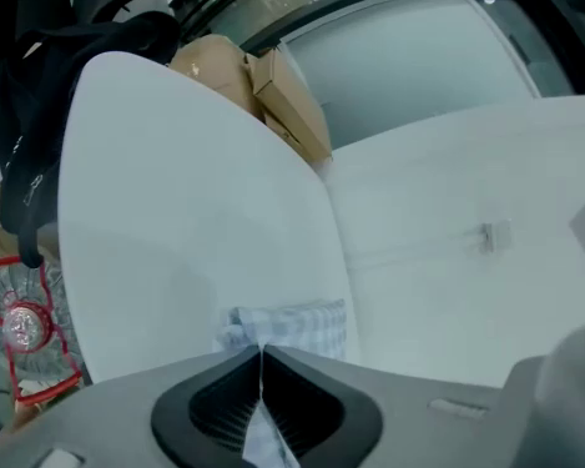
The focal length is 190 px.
What is the distance between the camera and the spot at pixel <324, 241>?
0.430 meters
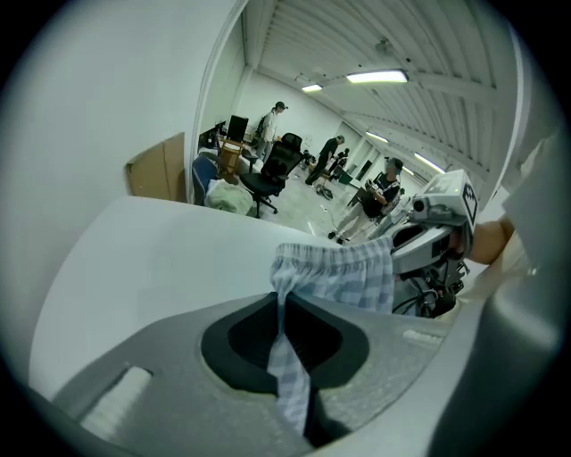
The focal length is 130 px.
What is the distance between the camera and the spot at pixel <342, 112>?
3.889 meters
